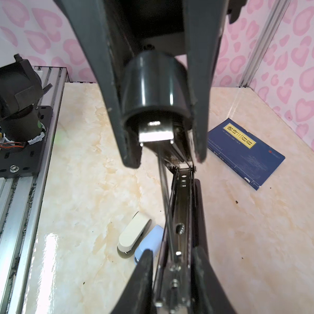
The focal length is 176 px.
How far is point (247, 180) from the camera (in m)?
0.408
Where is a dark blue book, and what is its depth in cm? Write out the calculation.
Pixel: (248, 157)
Edges: (216, 126), (271, 174)
Size in the image = √((271 − 216)² + (174 − 126)²) = 73 px
Physical size ≈ 18.2 cm
Depth = focal length × physical size ÷ size in the image = 176 × 18.2 ÷ 73 = 43.9 cm
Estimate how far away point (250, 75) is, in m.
0.778
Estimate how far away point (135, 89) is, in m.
0.061
